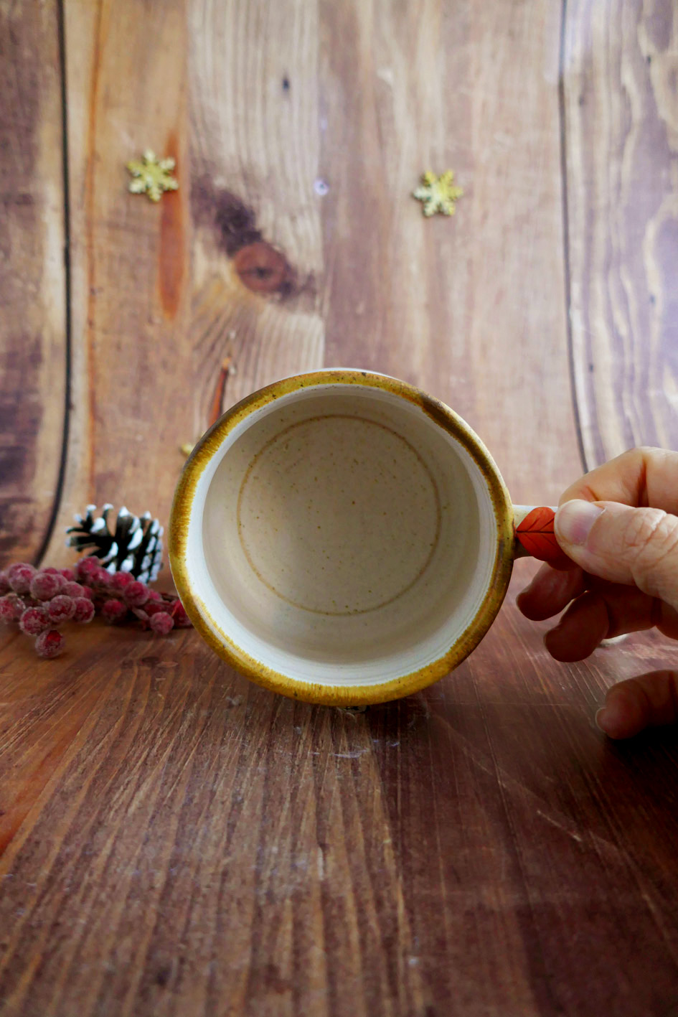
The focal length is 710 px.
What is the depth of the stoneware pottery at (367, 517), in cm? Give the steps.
Opposite edges: (168, 531), (517, 531)
Real size ≈ 10.6 cm
Size in the image = 517 − 168 = 349 px
Distance = focal length × real size ÷ size in the image = 710 × 10.6 ÷ 349 = 21.6 cm
